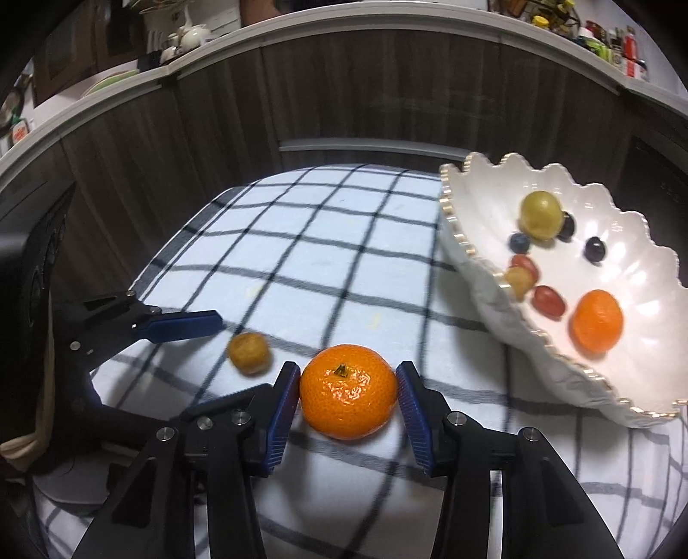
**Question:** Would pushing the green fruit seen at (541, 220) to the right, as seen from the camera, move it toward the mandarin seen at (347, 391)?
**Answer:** no

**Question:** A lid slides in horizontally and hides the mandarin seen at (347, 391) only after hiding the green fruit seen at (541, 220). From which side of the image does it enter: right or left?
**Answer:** right

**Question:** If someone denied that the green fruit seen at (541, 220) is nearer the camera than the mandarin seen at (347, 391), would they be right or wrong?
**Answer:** right

